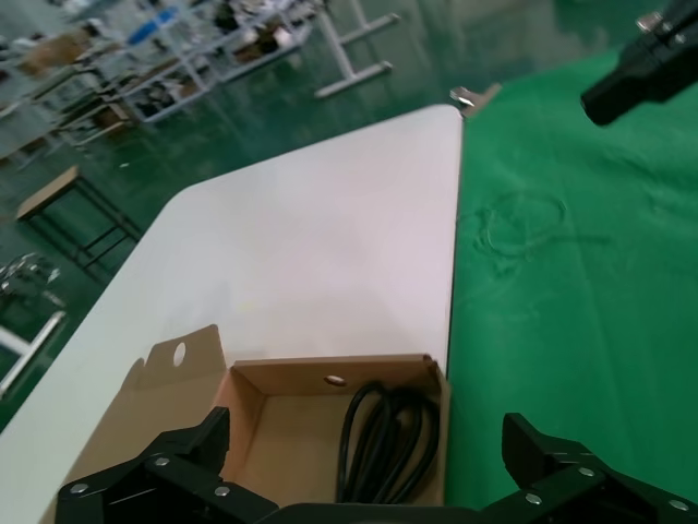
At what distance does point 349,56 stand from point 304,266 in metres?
2.87

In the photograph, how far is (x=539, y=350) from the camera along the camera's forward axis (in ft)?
0.94

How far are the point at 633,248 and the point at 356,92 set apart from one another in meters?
2.52

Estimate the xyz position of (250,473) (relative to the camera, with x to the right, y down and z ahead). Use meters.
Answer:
(-0.072, 0.161, 0.321)

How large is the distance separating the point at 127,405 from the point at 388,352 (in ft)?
0.84

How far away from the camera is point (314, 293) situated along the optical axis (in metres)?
0.42

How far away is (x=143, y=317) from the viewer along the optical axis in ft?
1.74

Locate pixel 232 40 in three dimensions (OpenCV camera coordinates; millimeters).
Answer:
(-957, -1849, 3592)

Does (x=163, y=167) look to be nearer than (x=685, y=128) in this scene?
No

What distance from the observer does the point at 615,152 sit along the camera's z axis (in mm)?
359

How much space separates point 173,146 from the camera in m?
3.33

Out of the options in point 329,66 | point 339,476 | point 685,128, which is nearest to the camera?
point 339,476

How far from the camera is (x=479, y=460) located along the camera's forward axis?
0.26 metres

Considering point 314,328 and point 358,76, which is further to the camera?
point 358,76

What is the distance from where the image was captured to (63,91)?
3897 millimetres

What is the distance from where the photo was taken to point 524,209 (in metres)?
0.37

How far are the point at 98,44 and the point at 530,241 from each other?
442.5cm

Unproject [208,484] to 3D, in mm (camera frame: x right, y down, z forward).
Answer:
(-32, 51, 97)

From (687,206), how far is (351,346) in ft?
0.89

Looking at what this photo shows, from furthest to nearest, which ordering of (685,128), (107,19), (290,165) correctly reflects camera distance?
(107,19)
(290,165)
(685,128)

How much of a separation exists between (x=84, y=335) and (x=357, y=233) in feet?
1.30

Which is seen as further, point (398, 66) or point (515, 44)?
point (398, 66)

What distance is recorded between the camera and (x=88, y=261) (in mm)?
2566
